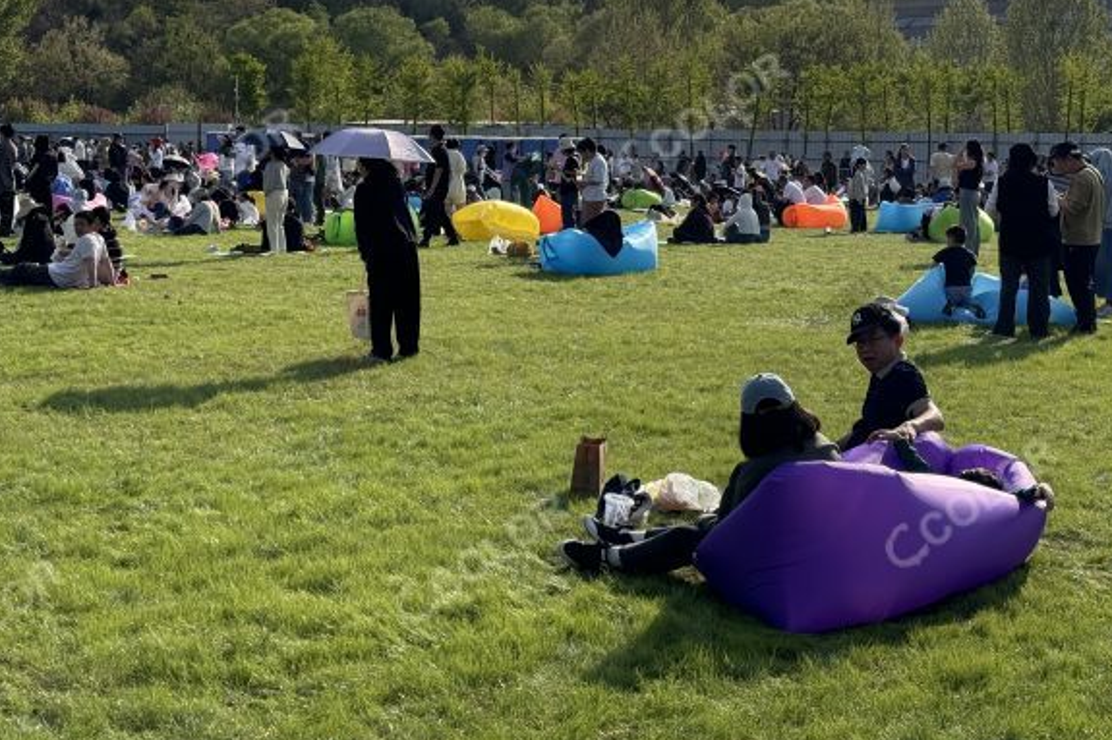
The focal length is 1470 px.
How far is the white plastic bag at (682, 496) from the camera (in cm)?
729.7
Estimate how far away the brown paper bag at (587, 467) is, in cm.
754.7
